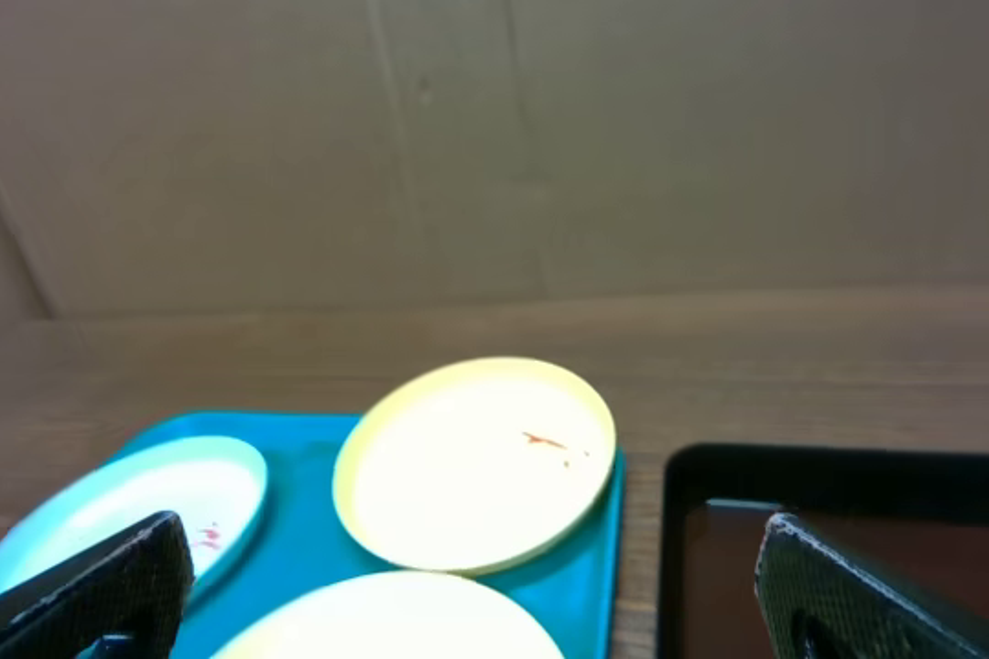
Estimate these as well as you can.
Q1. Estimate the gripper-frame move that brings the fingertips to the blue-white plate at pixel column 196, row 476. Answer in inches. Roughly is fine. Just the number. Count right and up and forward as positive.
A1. -8, -9, 12

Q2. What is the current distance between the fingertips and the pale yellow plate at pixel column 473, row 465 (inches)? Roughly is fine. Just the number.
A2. 12

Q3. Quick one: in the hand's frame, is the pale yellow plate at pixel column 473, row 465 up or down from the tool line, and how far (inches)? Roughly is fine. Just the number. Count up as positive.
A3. -7

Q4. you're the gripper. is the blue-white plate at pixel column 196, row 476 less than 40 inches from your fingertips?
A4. yes

